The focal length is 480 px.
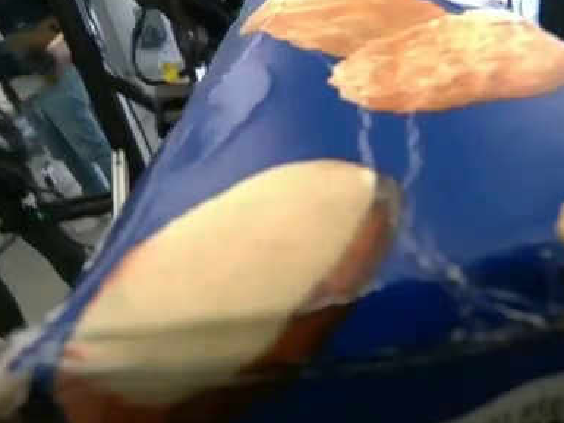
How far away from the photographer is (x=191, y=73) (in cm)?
42.2

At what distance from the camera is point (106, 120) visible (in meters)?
0.782

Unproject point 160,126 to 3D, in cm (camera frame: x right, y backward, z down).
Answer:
(-10.7, -42.8, -7.5)

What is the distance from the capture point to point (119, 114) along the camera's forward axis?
0.780 meters

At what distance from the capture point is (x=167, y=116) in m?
0.418

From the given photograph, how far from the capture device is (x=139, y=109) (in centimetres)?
81.2

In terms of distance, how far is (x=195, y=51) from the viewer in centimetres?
44.4

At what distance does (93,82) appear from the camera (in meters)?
0.754

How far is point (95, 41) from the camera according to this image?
2.403ft

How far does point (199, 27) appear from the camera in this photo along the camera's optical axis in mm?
443
